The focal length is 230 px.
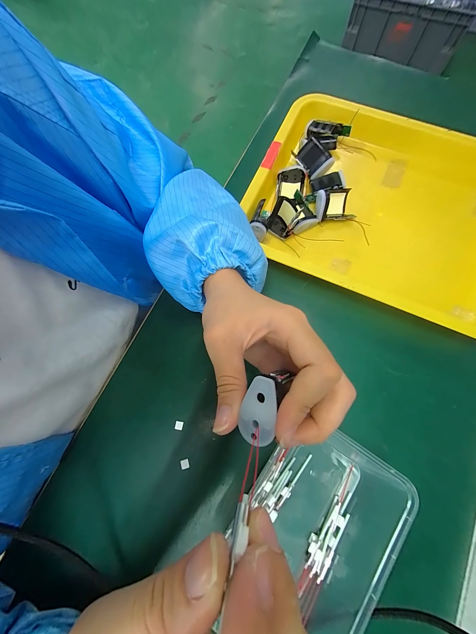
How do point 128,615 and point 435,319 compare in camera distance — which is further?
point 435,319

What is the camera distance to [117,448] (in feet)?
0.836

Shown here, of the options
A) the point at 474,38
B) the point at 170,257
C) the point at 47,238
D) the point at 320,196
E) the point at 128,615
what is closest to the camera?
the point at 128,615

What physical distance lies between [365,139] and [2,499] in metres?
0.550

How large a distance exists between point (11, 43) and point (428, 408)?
1.450 ft

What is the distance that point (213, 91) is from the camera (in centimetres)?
148.1

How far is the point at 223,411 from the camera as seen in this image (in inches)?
5.12

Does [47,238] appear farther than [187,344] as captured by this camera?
No

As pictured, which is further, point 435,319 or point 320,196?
point 320,196

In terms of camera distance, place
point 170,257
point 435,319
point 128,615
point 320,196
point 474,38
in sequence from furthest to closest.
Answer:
point 474,38 → point 320,196 → point 435,319 → point 170,257 → point 128,615

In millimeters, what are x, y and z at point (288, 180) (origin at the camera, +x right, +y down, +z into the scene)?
(69, -188, 320)

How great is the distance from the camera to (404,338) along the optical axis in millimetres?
263

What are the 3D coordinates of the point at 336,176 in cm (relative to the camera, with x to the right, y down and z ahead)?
(12.8, -18.2, 30.2)

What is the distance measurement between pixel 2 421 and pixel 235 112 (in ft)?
6.156

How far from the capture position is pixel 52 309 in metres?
0.202

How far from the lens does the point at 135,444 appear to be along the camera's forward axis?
25.5 centimetres

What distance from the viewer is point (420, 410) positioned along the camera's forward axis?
251 millimetres

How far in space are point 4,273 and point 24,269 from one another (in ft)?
0.042

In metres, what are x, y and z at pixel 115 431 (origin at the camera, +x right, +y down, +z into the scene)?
(-0.136, 0.128, 0.261)

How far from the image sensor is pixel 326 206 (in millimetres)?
290

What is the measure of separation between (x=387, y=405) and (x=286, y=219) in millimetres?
247

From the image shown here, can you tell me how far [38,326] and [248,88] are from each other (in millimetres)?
1857

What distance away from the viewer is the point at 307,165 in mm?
319
